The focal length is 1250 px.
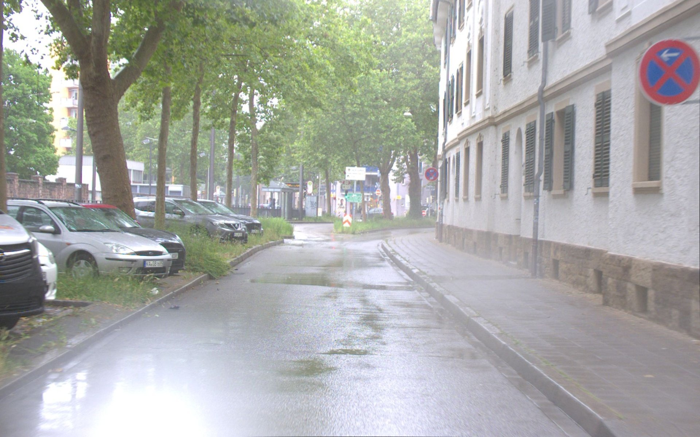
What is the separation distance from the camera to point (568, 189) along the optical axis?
24267 mm

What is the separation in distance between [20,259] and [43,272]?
0.42 m

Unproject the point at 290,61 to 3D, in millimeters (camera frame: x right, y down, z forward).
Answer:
(-2147, -5743, 47232)

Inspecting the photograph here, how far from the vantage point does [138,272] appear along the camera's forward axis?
18365 mm

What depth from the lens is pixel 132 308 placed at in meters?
16.2

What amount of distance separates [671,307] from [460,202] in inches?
1233

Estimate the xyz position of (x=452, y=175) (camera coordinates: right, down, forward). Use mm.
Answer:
(4405, -1609, 52702)

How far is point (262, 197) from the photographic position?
6356 cm

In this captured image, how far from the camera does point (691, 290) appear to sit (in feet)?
46.2

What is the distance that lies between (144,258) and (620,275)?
7.85 m

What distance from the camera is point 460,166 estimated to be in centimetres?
4774

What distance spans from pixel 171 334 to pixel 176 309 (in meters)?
3.44

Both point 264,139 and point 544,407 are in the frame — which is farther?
point 264,139

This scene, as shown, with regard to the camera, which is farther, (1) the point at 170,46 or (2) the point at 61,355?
(1) the point at 170,46

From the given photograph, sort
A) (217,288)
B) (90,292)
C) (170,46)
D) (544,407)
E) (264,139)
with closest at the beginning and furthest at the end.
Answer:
(544,407) < (90,292) < (217,288) < (170,46) < (264,139)

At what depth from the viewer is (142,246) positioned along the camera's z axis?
2085cm

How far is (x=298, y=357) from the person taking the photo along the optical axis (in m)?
11.9

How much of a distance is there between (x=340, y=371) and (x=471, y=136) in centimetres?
2914

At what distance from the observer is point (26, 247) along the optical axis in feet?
42.3

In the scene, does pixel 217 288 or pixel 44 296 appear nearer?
pixel 44 296

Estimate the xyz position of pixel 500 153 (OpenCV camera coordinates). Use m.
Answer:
(4.07, -1.60, 33.34)

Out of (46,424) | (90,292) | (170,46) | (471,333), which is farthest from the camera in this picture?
(170,46)

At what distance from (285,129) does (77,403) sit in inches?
2195
